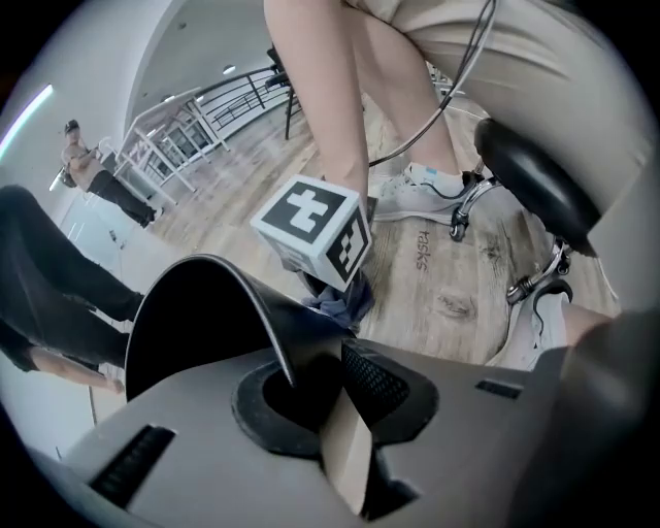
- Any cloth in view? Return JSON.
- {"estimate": true}
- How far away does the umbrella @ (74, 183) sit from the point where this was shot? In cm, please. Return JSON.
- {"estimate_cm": null}
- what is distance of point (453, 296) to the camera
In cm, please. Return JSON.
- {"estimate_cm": 25}
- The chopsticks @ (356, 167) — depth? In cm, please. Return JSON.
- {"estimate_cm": null}
